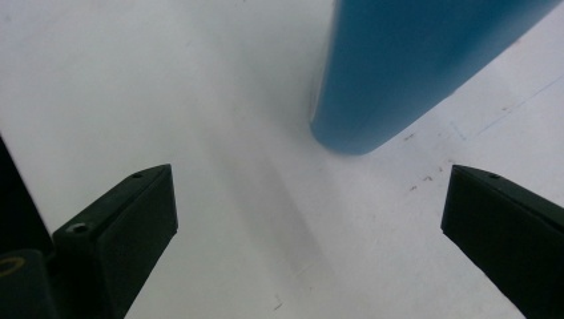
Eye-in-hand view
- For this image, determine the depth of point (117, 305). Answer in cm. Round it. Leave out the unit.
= 6
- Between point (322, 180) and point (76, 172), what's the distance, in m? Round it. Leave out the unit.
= 0.16
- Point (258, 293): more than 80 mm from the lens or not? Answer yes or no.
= yes
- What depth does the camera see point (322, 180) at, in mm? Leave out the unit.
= 177
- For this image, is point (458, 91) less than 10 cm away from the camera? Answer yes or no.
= no
